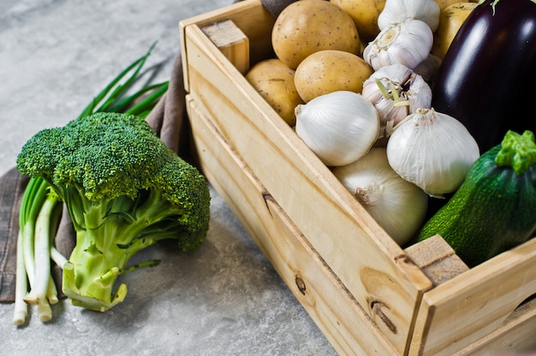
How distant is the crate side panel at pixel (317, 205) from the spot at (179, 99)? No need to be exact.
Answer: 0.27 m
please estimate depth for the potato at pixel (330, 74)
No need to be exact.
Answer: 0.87 m
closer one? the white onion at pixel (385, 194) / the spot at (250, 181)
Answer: The white onion at pixel (385, 194)
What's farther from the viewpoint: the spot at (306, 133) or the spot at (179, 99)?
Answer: The spot at (179, 99)
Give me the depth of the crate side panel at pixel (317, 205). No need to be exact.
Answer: 0.82 m
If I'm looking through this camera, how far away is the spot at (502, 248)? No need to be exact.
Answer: 0.75 m
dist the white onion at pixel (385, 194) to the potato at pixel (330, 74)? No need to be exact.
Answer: 0.13 m
